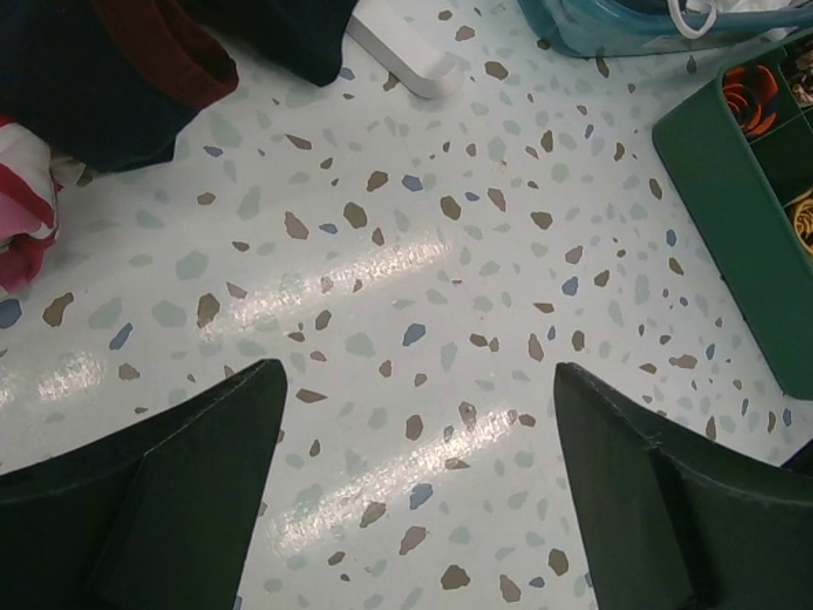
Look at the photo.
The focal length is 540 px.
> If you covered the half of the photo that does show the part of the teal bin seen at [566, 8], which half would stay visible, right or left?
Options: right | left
left
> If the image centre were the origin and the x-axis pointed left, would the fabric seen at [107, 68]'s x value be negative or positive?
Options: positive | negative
positive
